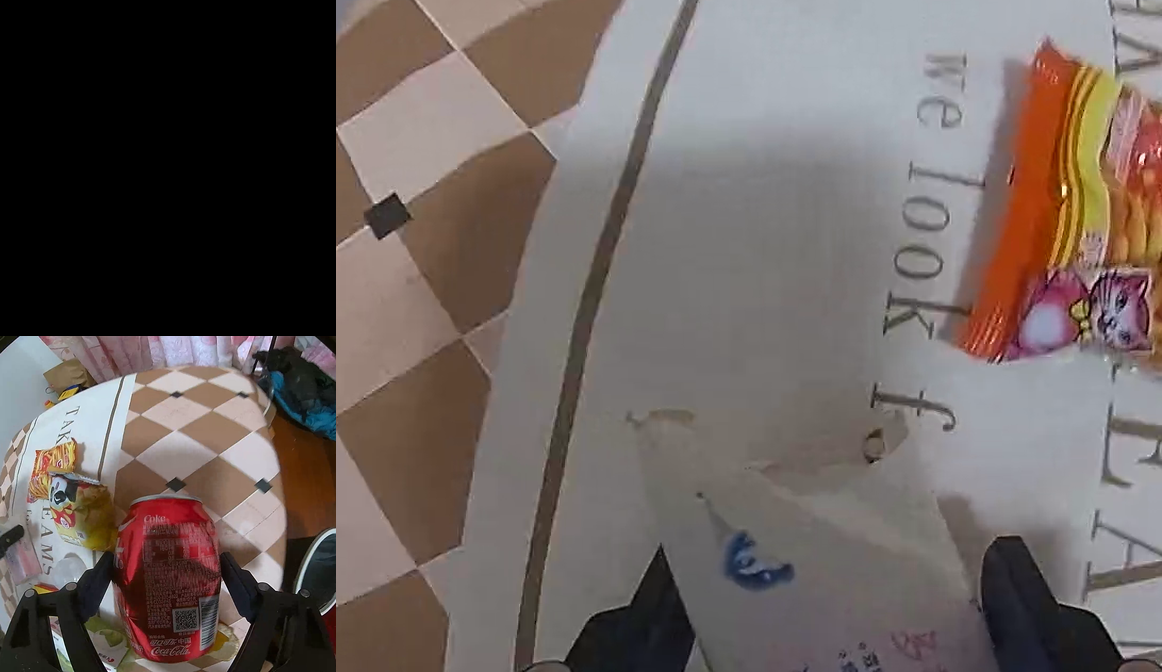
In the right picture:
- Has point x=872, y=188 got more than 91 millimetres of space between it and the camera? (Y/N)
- Y.
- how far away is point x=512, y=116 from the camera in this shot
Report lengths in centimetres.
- I'd estimate 16.8 centimetres.
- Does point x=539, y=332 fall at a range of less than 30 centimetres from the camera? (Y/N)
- Y.
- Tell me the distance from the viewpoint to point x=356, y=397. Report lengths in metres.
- Roughly 0.152 metres from the viewpoint.
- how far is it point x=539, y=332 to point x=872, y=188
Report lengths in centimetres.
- Around 8.5 centimetres.
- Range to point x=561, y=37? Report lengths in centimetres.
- Around 17.4 centimetres.
